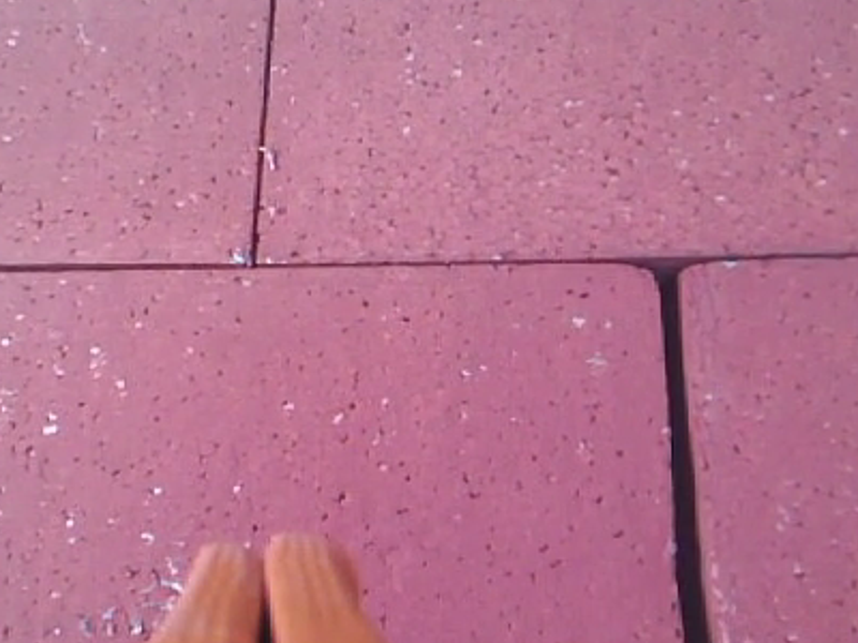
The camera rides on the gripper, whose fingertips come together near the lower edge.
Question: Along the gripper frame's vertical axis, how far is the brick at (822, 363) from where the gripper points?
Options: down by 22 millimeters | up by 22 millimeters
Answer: down by 22 millimeters

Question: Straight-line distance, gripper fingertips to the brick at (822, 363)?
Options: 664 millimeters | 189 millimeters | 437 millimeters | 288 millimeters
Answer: 189 millimeters

